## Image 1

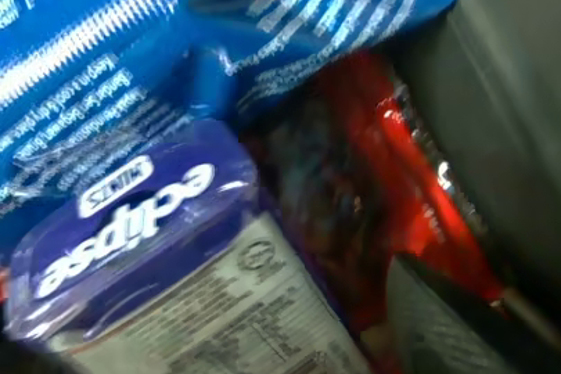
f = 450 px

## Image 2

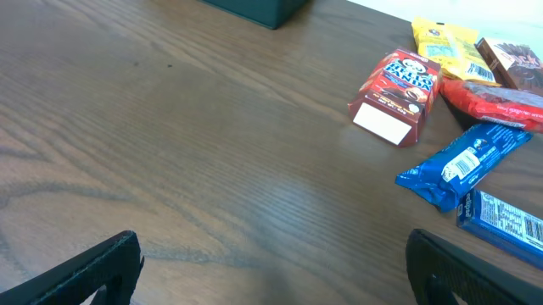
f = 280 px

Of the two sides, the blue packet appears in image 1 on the left.
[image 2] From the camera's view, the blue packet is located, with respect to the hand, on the right.
